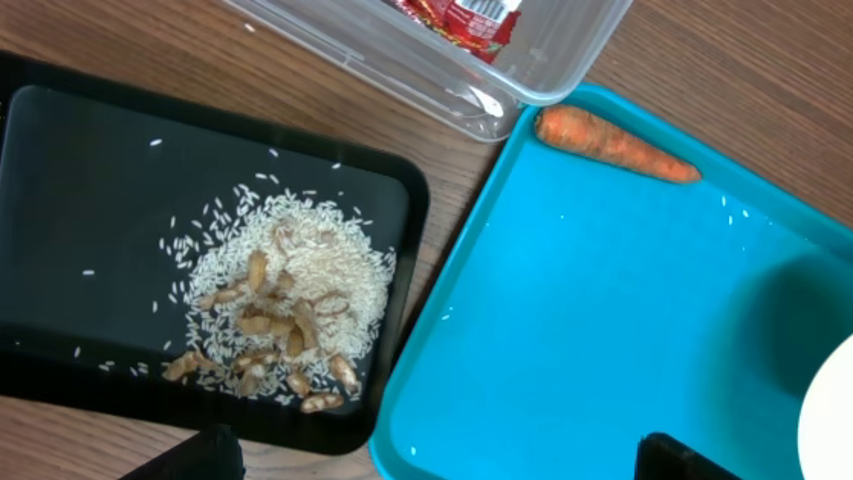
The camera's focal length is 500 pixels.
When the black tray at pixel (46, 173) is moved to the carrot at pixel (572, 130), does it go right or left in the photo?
right
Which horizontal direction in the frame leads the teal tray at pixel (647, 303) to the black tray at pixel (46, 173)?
left
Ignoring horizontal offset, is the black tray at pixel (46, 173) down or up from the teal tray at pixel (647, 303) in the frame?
up
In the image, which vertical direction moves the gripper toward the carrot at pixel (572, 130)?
up
